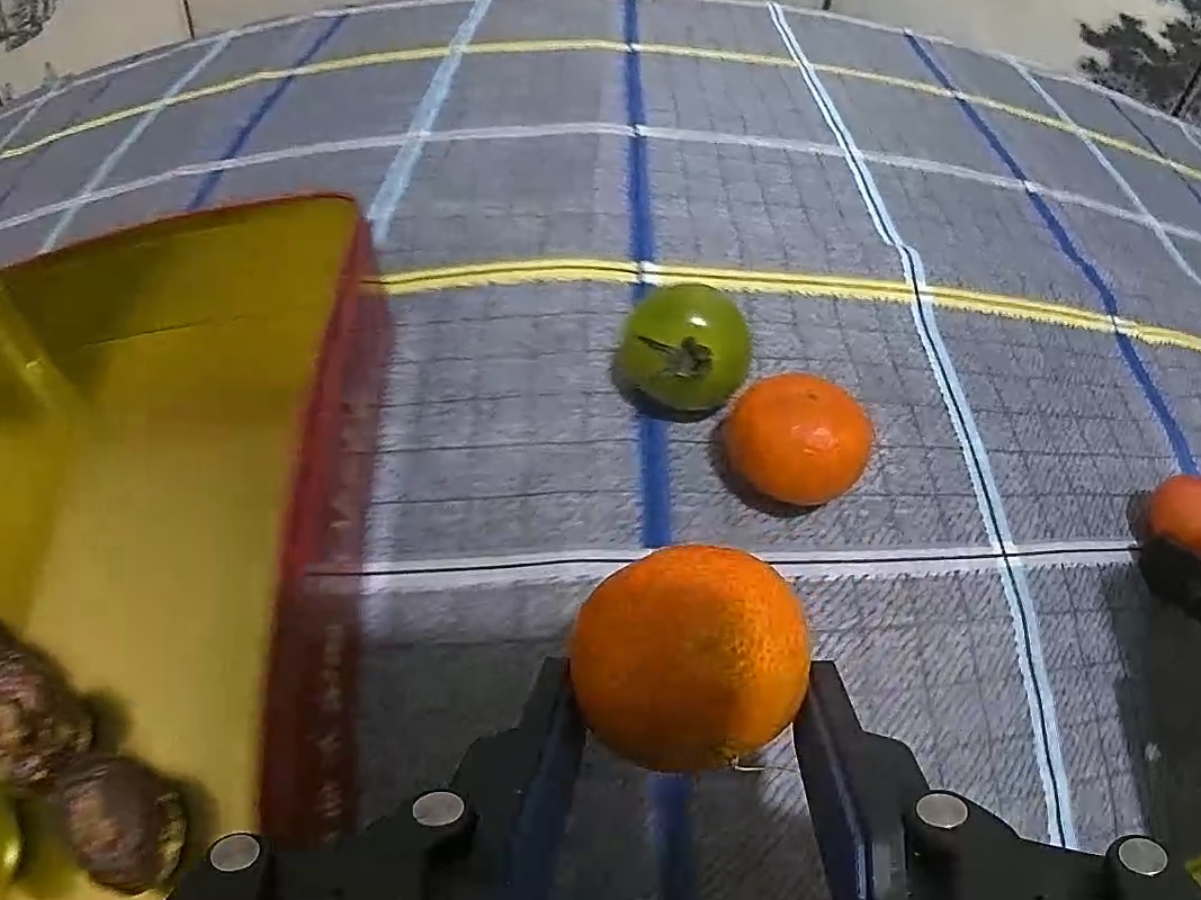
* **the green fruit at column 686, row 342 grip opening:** 3.5 cm
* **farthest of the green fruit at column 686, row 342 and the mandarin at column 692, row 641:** the green fruit
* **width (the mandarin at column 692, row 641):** 3.6 cm
